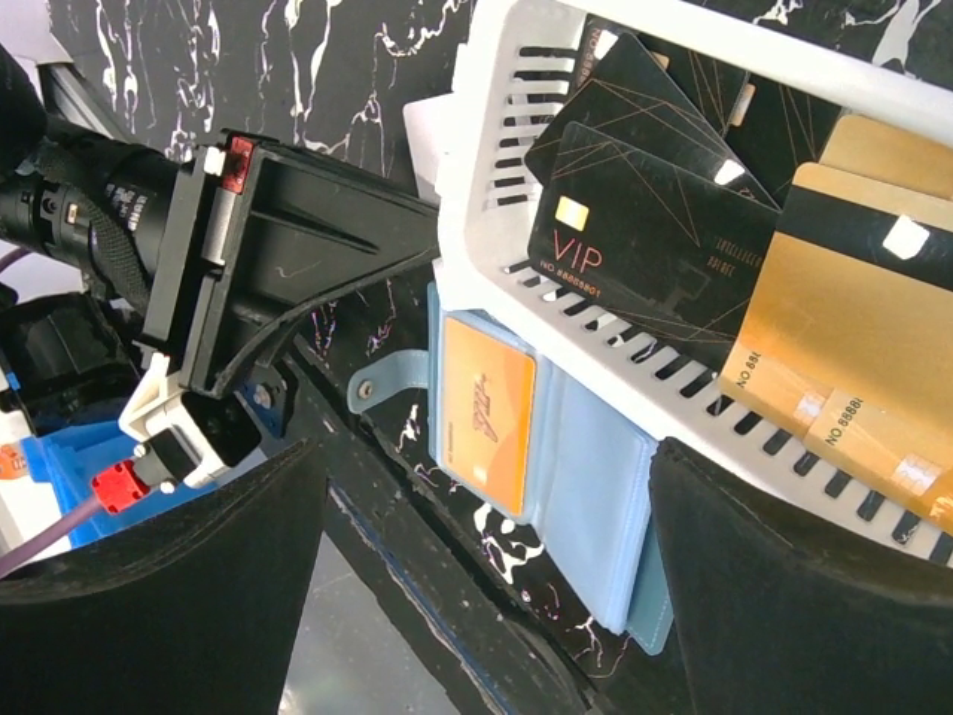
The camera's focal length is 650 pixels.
Query: Which sideways direction should the gripper take to line up with the black card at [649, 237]?
Result: right
Query: Would 50mm of travel straight ahead put the fingertips further forward than the black card? (yes/no)
Result: No
Query: Does the basket at [514, 66] lie more than 20mm from the gripper's line of approach? (yes/no)
Result: Yes
